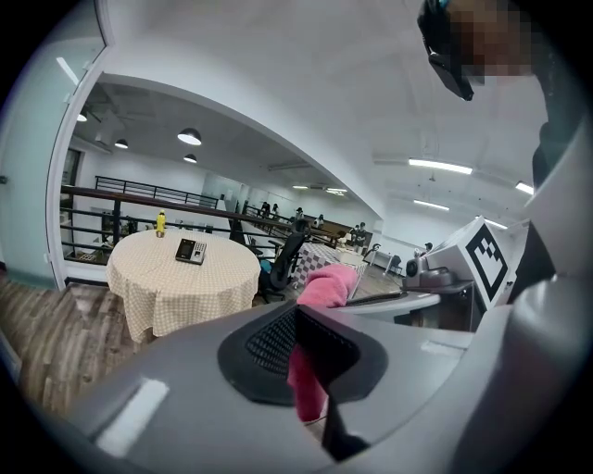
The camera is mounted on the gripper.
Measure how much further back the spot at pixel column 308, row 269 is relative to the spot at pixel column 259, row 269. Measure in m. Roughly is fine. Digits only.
0.9
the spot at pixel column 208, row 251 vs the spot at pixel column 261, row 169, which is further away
spot at pixel column 261, row 169
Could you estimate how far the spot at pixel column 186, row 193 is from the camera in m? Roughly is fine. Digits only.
5.3
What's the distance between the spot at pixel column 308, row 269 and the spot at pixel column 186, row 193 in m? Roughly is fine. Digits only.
6.7
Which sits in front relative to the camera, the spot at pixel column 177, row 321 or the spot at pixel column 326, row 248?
spot at pixel column 177, row 321
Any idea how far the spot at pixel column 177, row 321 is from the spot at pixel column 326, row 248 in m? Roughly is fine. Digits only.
2.4
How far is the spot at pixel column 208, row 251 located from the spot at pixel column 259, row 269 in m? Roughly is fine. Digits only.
0.4
